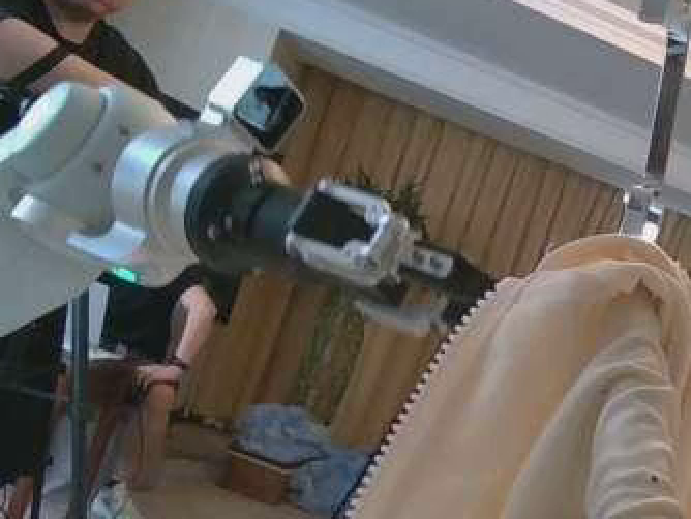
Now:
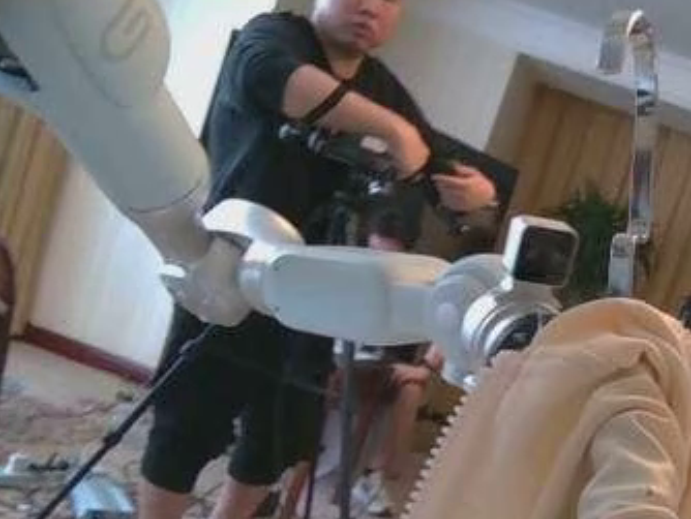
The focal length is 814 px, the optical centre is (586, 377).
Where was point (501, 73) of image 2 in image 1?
[260, 49]
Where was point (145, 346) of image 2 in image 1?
out of view
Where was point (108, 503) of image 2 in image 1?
out of view
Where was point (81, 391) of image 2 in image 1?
out of view
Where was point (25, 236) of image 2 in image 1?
out of view
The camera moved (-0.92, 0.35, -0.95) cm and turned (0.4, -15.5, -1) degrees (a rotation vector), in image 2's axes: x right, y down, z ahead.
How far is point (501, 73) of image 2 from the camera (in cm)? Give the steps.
Match in image 1: (260, 49)
Lens distortion: small
With the camera's turn undone = (260, 49) rotated by (-0.4, 15.5, 1) degrees = (501, 73)
Shift in x = 501 - 501 = 0 px, too small to triangulate
Depth by eye ≈ 434.3 cm
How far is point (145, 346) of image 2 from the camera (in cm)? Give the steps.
Match in image 1: out of view, so can't triangulate
Depth by eye ≈ 379.5 cm
